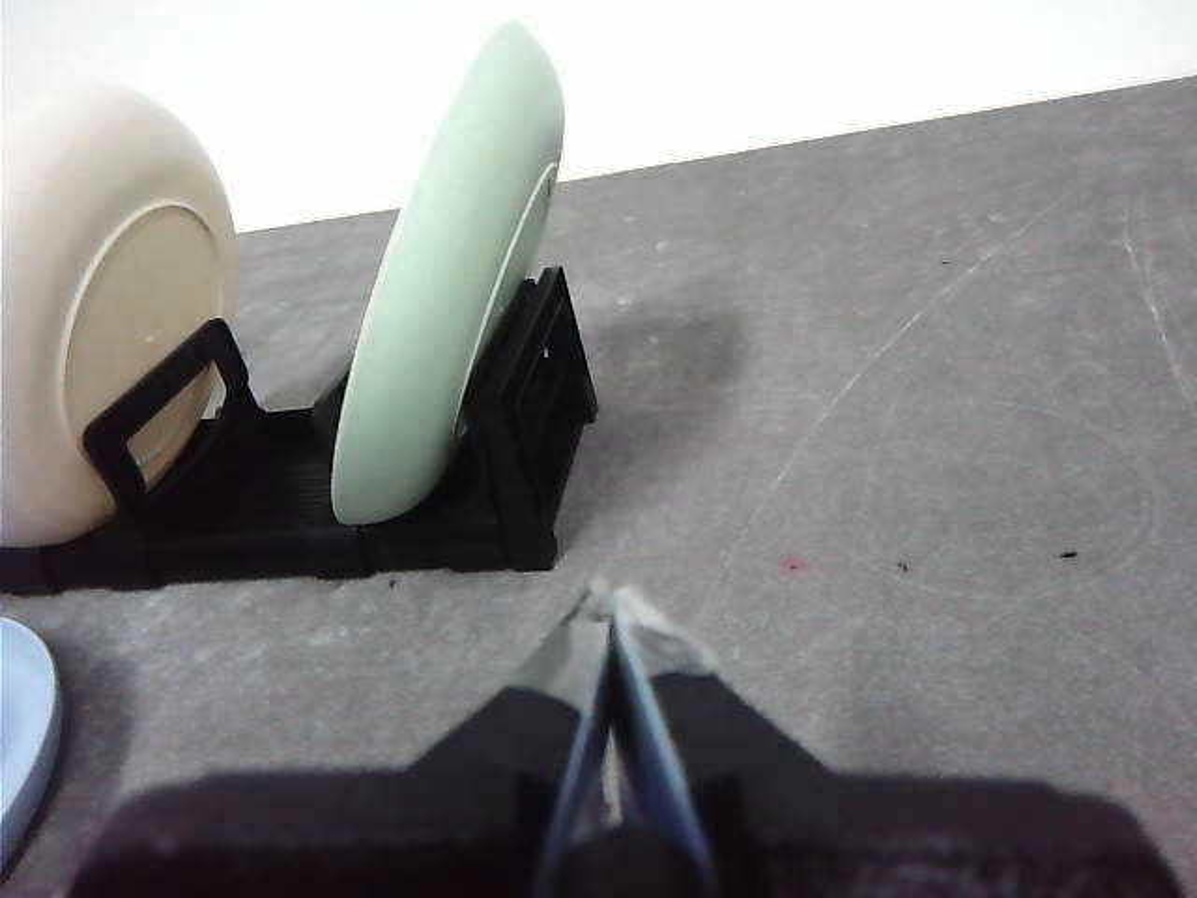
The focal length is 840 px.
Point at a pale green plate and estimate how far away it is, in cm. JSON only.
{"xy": [468, 232], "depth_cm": 24.8}
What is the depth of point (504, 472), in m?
0.31
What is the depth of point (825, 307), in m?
0.46
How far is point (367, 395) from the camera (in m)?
0.25
